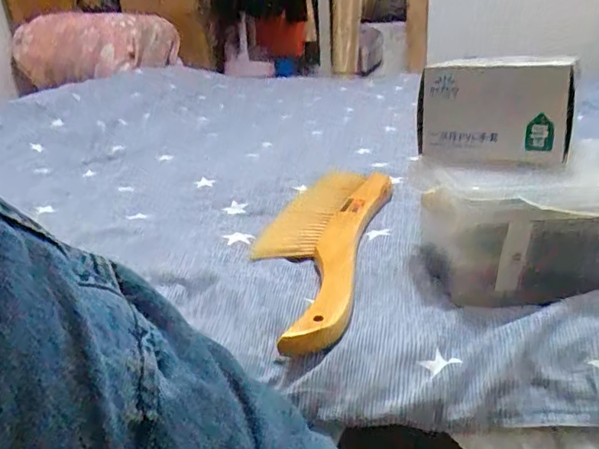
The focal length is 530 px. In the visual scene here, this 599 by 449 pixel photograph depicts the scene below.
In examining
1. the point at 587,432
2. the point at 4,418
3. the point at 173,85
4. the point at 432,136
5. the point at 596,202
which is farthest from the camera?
the point at 173,85

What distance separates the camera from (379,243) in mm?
547

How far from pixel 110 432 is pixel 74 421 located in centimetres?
1.3

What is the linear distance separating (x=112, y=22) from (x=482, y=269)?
7.231ft

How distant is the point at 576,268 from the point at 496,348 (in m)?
0.118

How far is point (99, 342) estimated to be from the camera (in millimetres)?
194

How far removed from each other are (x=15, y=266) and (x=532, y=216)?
353 mm

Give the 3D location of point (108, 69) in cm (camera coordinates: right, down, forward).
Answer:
(-73.5, -59.6, 209.9)

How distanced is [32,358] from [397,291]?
333mm

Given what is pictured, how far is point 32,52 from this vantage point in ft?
7.359

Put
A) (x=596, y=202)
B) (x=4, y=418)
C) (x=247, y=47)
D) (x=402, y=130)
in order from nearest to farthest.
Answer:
(x=4, y=418) < (x=596, y=202) < (x=402, y=130) < (x=247, y=47)

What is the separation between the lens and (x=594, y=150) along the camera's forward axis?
458mm

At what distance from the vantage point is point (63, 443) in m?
0.176

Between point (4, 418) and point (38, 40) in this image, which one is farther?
point (38, 40)

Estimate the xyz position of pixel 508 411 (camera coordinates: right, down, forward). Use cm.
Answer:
(13.8, 12.4, 34.7)

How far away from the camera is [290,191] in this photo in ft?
2.305

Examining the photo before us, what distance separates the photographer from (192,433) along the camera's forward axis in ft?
0.675

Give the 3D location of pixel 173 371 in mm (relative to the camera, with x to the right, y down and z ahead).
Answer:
(-49, 58, 212)

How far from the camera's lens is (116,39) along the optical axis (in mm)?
2229

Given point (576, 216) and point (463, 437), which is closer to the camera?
point (463, 437)

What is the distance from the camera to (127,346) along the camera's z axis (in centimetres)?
20.3

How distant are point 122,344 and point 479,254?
0.330m

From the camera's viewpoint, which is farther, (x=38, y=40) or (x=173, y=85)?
(x=38, y=40)
